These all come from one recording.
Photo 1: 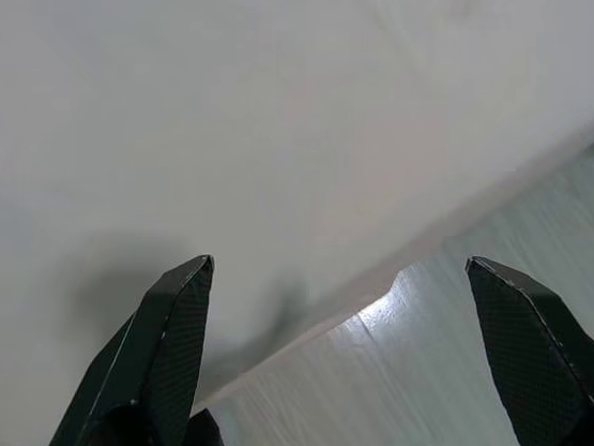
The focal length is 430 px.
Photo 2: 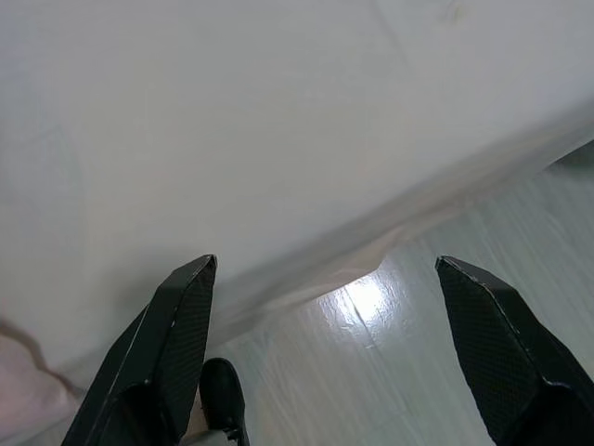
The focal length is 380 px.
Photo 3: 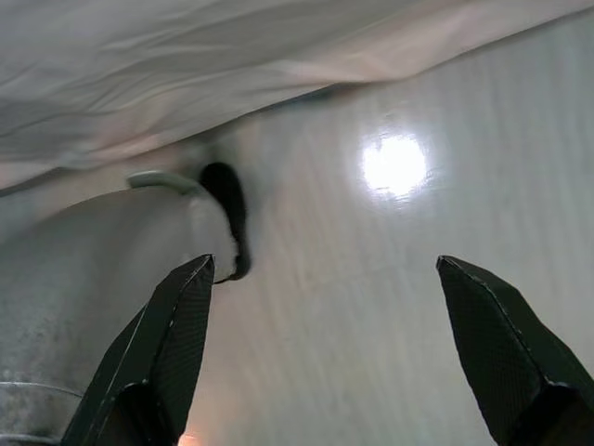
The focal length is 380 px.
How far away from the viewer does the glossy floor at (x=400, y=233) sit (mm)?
590
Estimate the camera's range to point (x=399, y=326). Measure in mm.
610
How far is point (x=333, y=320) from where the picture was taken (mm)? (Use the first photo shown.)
239
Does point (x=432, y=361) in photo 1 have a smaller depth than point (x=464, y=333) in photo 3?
no
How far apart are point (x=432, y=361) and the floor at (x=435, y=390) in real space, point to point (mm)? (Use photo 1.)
46
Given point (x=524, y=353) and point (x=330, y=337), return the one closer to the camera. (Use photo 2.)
point (x=524, y=353)
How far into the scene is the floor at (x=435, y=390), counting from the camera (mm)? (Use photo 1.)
706
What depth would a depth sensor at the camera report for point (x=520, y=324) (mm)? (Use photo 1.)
82
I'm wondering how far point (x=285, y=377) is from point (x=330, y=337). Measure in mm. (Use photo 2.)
106
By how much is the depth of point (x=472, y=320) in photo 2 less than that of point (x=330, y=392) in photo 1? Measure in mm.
601
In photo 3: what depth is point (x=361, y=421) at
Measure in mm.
641
